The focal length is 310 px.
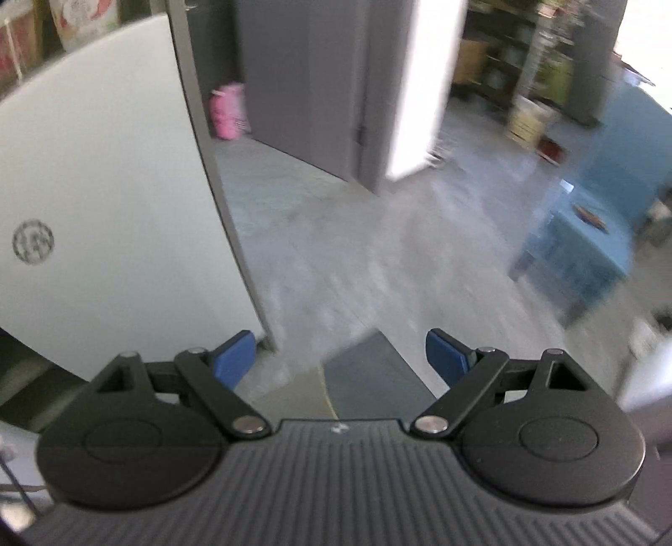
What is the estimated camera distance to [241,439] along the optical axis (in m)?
0.056

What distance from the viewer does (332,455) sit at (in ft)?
0.172

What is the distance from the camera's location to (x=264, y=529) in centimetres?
3.6

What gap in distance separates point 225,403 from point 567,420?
0.263 ft

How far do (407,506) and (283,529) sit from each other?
2.0cm

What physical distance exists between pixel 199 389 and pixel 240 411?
0.015 m

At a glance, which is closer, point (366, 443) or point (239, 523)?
point (239, 523)

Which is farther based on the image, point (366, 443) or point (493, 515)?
point (366, 443)

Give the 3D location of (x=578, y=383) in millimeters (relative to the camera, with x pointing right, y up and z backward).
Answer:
(68, -31, -68)

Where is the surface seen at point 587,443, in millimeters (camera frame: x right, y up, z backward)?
(51, -35, -43)

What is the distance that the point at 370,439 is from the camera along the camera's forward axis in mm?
57

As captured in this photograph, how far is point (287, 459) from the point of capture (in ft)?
0.167

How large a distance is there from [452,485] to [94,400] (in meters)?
0.083

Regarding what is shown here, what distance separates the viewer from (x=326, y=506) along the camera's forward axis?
41 mm

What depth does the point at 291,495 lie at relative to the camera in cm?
4.2

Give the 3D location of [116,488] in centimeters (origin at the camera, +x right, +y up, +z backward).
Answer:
(-4.1, -3.8, -3.5)

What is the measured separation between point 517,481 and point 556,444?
0.013 m

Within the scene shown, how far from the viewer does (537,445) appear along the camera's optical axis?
47 mm

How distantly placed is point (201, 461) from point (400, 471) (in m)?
0.037

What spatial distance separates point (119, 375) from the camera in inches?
2.85
